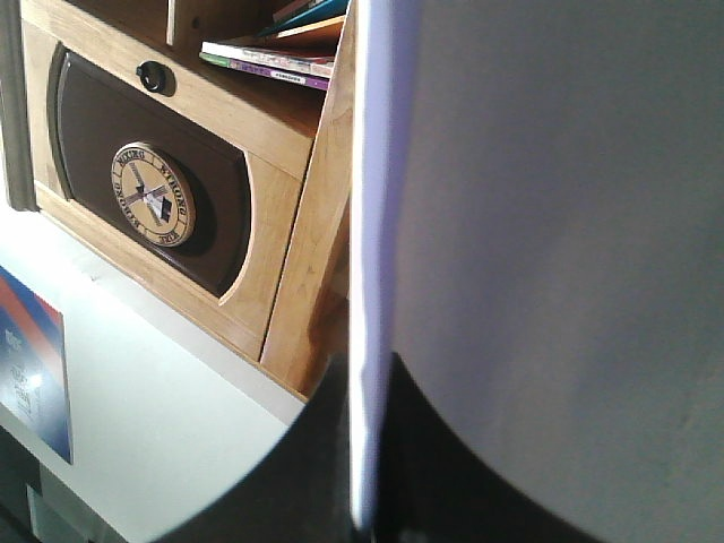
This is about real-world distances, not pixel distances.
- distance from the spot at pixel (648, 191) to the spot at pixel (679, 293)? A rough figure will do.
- 2 inches
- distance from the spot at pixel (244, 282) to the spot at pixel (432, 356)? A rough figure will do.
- 20 inches
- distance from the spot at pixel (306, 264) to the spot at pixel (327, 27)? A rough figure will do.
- 10 inches
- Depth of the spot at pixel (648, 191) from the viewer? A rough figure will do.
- 10 inches
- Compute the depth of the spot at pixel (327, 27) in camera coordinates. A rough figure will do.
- 23 inches
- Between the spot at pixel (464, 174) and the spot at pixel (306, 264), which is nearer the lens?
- The spot at pixel (464, 174)
